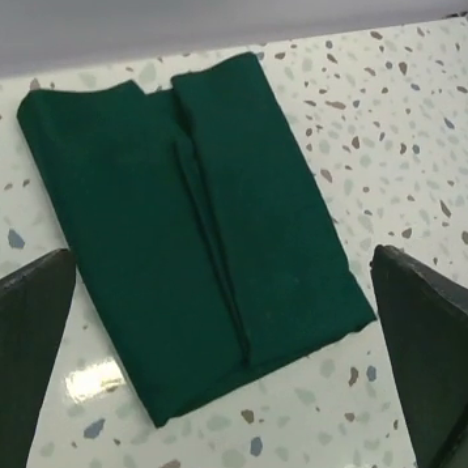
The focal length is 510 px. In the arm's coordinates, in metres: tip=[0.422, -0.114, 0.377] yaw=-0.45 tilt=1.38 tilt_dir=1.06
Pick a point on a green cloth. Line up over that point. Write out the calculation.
Green cloth: pixel (195, 218)
Spot straight below the gripper: (112, 394)
Offset right in the image ≈ 0.059 m
Offset up in the image ≈ 0.165 m
Image right, in the arm's axes = (cos(yaw), sin(yaw)) = (cos(-0.45), sin(-0.45)) = (0.900, -0.435)
Image up, in the arm's axes = (-sin(yaw), cos(yaw)) = (0.435, 0.900)
Move = offset right * image right + offset up * image up = 0.059 * (0.900, -0.435) + 0.165 * (0.435, 0.900) = (0.125, 0.123) m
Target = tip + move = (0.422, -0.114) + (0.125, 0.123) = (0.547, 0.009) m
Distance to move = sqrt(0.125^2 + 0.123^2) = 0.175 m
Lined up before moving (within 0.02 m)? 0.175 >= 0.02, so no
